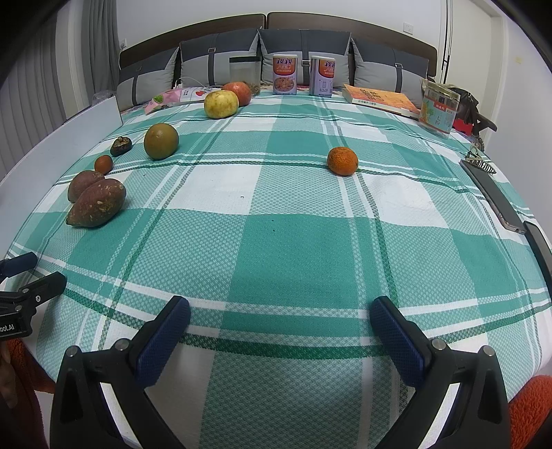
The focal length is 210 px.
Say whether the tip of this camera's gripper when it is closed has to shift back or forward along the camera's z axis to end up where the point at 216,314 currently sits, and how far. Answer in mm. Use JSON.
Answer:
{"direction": "back", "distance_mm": 24}

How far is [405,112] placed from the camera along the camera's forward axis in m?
0.410

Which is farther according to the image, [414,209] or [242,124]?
[242,124]

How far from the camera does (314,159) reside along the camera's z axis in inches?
8.49

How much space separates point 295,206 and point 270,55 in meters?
1.333

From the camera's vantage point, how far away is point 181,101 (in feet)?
1.455

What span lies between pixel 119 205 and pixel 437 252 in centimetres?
27.1

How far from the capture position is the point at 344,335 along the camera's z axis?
3.80 inches

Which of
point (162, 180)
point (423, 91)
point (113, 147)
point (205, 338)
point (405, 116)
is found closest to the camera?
point (205, 338)

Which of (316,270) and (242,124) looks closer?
(316,270)

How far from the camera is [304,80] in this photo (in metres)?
1.012

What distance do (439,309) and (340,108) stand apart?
430 mm

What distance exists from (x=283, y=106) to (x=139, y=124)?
351mm

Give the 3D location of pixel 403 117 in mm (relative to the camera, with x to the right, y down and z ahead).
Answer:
(307, -296, 400)

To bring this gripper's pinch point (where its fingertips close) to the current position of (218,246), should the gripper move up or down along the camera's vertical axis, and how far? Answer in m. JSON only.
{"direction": "up", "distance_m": 0.031}

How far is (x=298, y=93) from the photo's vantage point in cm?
48.7

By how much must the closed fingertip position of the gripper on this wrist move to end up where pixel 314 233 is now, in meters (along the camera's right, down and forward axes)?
(0.022, -0.039, 0.014)

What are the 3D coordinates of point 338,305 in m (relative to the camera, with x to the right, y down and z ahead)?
(0.032, 0.037, 0.108)

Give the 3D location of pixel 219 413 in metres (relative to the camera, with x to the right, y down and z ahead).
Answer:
(-0.028, 0.081, 0.069)

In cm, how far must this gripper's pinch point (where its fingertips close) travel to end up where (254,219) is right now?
5.8

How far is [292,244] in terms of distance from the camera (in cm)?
13.7

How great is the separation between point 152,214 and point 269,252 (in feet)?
0.356

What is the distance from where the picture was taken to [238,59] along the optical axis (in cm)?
38.9

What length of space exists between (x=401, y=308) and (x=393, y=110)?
524 mm

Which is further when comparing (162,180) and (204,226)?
(162,180)

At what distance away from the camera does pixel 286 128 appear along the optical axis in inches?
11.01

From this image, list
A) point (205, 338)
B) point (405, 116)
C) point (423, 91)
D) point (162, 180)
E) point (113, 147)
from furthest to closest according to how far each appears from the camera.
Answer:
point (423, 91)
point (405, 116)
point (113, 147)
point (162, 180)
point (205, 338)
